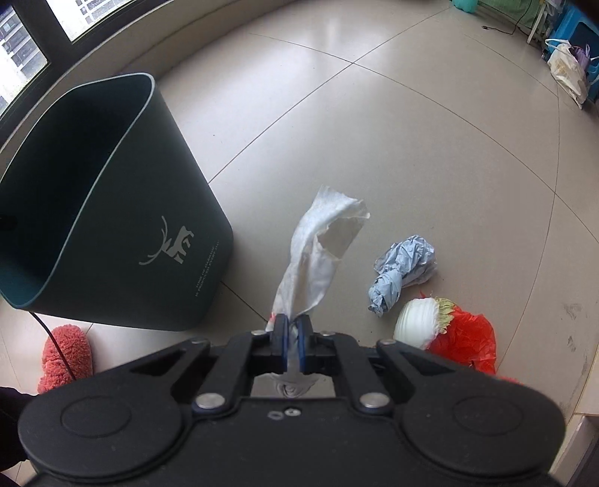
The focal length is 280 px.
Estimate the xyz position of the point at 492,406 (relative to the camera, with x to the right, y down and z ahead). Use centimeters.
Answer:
(4.8, 3.6, 4.7)

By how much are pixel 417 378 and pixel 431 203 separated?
435 millimetres

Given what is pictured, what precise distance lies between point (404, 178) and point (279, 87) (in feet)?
1.177

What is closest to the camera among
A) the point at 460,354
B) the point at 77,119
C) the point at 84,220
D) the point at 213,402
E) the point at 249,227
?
the point at 213,402

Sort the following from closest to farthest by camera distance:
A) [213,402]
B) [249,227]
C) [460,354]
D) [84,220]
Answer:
[213,402] → [84,220] → [460,354] → [249,227]

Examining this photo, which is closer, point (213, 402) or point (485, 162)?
point (213, 402)

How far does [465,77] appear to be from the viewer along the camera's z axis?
0.552 meters

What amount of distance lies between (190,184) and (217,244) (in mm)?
118

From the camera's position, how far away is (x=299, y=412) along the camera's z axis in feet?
0.182

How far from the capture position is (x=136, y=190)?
0.627ft

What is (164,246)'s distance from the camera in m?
0.252

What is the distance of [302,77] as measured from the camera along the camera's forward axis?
0.564 meters

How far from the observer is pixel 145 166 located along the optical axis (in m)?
0.189

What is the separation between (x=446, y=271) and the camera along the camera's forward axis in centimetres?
39.0

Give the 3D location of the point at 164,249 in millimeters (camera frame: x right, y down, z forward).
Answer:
(-129, -10, 253)

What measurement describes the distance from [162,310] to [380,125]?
0.502 m

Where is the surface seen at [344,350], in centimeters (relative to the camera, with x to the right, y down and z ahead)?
(1.7, 3.1, 8.9)

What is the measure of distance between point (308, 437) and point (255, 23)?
1.107m

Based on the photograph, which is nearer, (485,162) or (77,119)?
(77,119)

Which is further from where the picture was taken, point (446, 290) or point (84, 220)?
point (446, 290)

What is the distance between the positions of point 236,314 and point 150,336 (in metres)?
0.151

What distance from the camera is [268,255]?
0.423 m

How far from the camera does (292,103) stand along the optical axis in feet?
1.742
